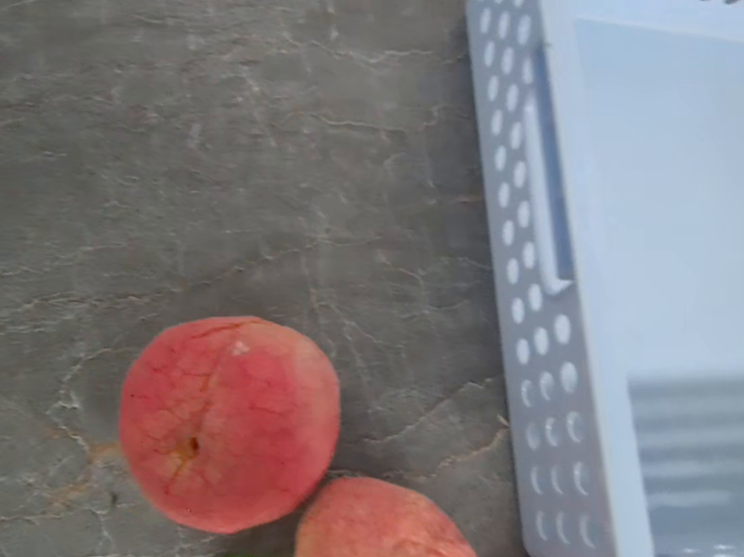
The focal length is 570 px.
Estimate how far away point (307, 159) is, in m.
0.234
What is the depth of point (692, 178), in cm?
27.1
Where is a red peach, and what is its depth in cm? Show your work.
Pixel: (230, 389)
Edges: (119, 425), (339, 425)
Apparent size = 339 - 119 = 220 px
Physical size ≈ 6.3 cm
Distance = focal length × physical size / apparent size = 570 × 6.3 / 220 = 16.3 cm
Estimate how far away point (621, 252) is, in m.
0.254
